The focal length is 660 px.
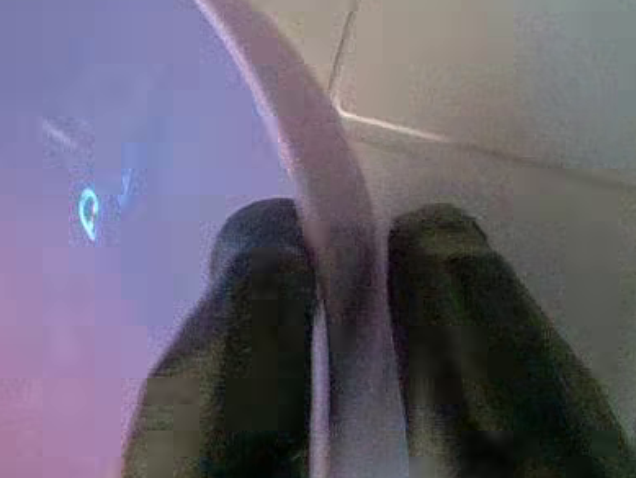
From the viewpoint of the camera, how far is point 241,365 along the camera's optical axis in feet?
0.217

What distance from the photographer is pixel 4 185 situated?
0.568 ft

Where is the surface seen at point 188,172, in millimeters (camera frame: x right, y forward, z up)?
(-30, 153, 15)

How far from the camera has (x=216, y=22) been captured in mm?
90

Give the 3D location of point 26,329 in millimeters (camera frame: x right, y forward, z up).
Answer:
(-78, 177, -24)

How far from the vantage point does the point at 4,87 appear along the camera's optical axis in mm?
159

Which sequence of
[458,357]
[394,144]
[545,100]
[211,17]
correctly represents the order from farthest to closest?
[394,144]
[545,100]
[211,17]
[458,357]

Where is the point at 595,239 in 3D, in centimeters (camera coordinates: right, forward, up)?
(4.1, 9.8, 0.0)

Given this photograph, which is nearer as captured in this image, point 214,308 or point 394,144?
point 214,308

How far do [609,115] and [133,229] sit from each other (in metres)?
0.116

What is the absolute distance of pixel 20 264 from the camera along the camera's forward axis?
178 millimetres

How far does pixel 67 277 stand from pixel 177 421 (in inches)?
5.00

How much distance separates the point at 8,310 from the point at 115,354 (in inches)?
1.32

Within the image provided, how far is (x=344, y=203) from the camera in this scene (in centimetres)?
9.7

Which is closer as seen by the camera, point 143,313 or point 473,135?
point 473,135

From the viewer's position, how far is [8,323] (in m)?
0.177

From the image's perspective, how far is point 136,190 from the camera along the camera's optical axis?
0.545 feet

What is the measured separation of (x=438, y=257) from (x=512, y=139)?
1.79 inches

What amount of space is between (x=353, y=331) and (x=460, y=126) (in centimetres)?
5.4

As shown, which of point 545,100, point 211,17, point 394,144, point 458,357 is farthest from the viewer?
point 394,144

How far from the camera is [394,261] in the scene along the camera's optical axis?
8.5 centimetres

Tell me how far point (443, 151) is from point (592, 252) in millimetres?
41

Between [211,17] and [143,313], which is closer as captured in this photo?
[211,17]
